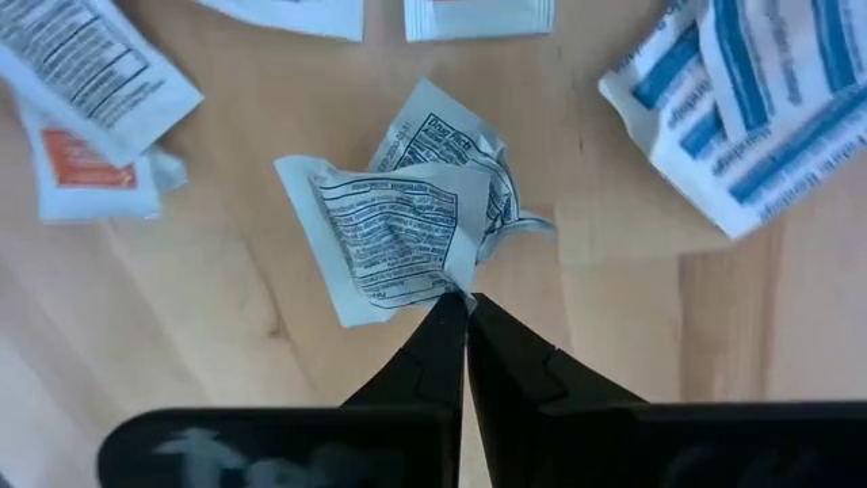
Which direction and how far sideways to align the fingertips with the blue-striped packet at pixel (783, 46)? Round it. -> Right 6 cm.
